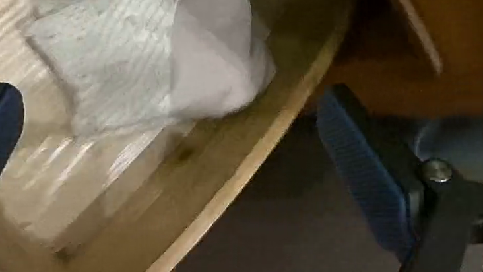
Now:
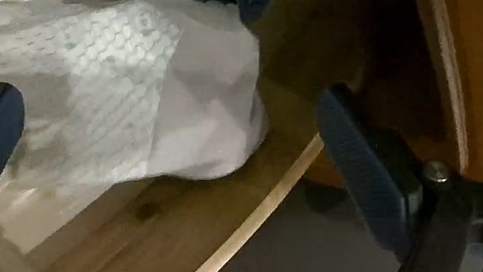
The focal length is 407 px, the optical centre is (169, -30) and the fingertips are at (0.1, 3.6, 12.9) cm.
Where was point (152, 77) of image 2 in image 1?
[162, 26]
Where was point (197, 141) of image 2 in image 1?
[207, 73]
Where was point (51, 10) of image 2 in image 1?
out of view
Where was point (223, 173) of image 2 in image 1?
[238, 104]
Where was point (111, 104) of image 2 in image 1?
[136, 52]
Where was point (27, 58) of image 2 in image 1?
[68, 28]
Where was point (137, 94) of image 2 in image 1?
[153, 39]
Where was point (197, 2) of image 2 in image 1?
out of view
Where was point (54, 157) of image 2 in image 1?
[99, 106]
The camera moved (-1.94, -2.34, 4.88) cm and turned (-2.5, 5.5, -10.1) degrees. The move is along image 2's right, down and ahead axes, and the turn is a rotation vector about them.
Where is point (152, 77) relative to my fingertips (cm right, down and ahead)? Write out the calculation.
In image 1: (162, 26)
Lens distortion: small
Corrected for the turn = (162, 26) rotated by (2.5, -5.5, 10.1) degrees = (115, 3)
Disparity in y = 3 - 77 = -74 px
Pixels from centre = 3 - (-30) = 33 px
Depth = (focal length × move down - pixels from centre × move ahead) / disparity = (407 × (-2.34) - 33 × 4.88) / (-74) = (-952.38 - 161.04) / (-74) = -1113.42 / (-74) = 15.0 cm
Right of the camera ≈ -0.6 cm
Down from the camera ≈ 4.1 cm
Offset = (right, down, depth) - fingertips = (-0.6, 4.1, 15.0) - (0.1, 3.6, 12.9) = (-0.7, 0.5, 2.1) cm
Between the fingers? no
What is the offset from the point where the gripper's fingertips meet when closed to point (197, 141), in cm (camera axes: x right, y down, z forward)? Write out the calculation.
In image 1: (207, 73)
Lens distortion: too large to triangulate
Depth by eye ≈ 15.2 cm
Right of the camera ≈ 1.1 cm
Down from the camera ≈ 6.8 cm
Offset = (right, down, depth) - fingertips = (1.1, 6.8, 15.2) - (0.1, 3.6, 12.9) = (1.0, 3.2, 2.3) cm
Between the fingers? no
